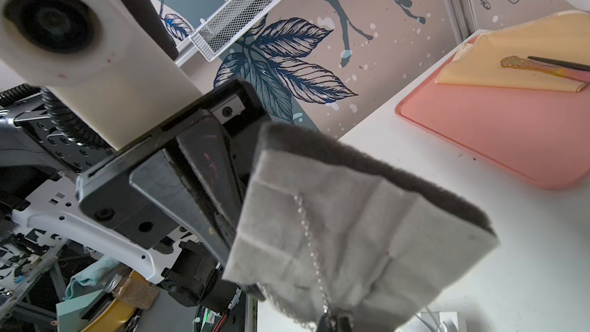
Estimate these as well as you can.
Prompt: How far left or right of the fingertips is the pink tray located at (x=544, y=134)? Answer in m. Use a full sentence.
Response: The lateral offset of the pink tray located at (x=544, y=134) from the gripper fingertips is 0.290 meters right.

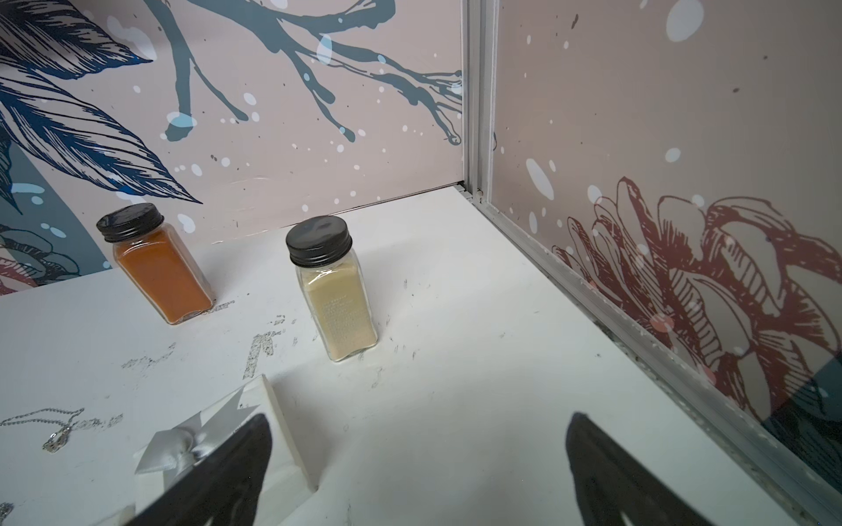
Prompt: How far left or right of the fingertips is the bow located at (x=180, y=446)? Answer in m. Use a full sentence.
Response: The lateral offset of the bow located at (x=180, y=446) from the gripper fingertips is 0.134 meters left.

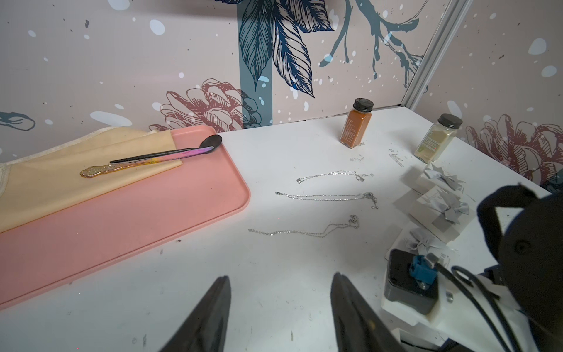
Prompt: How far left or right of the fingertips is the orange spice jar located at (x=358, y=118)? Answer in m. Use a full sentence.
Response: The lateral offset of the orange spice jar located at (x=358, y=118) from the gripper fingertips is 0.180 meters right.

